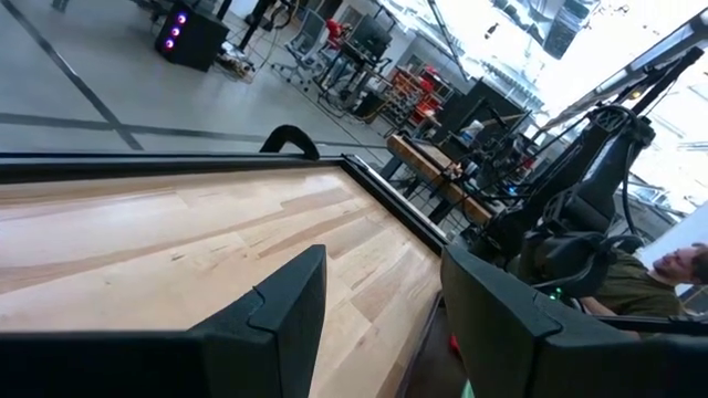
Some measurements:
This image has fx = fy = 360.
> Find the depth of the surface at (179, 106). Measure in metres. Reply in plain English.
From where the picture was taken, the surface at (179, 106) is about 2.660 m away.
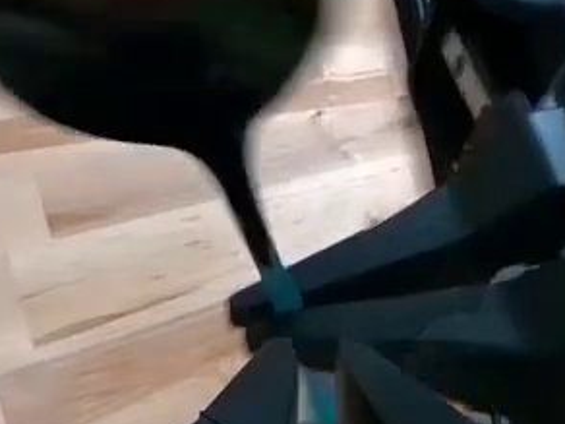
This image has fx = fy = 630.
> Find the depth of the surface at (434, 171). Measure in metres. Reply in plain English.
From where the picture was taken, the surface at (434, 171) is about 0.528 m away.
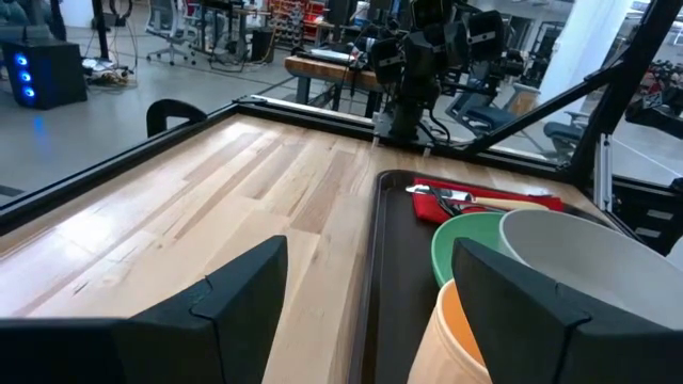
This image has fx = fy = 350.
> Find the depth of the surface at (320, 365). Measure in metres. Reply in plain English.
From where the picture was taken, the surface at (320, 365) is about 0.254 m away.
